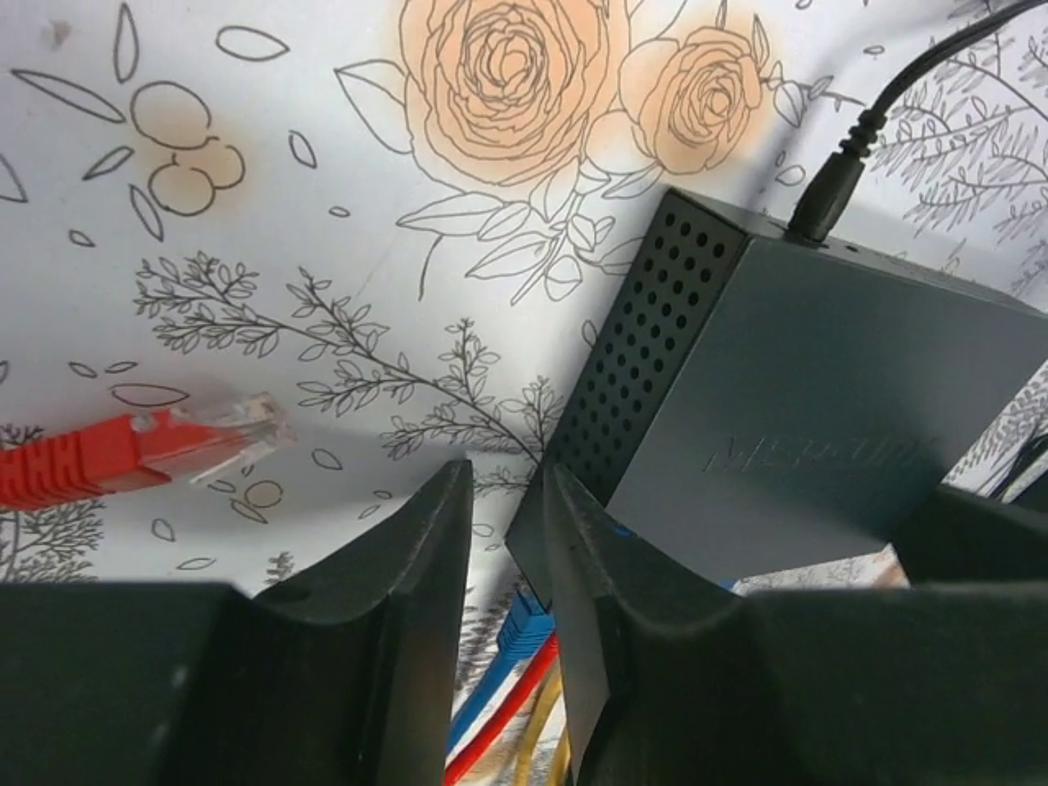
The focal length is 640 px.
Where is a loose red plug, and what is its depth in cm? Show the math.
Location: (213, 439)
Edge pixels: (133, 413), (146, 487)
Span in pixels = √((146 − 133)² + (487 − 413)²) = 75 px
Real span ≈ 1.2 cm
Distance = focal length × real span ÷ span in pixels = 640 × 1.2 ÷ 75 = 10.2 cm
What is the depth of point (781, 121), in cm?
13.1
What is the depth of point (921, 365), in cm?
17.0
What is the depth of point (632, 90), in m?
0.113
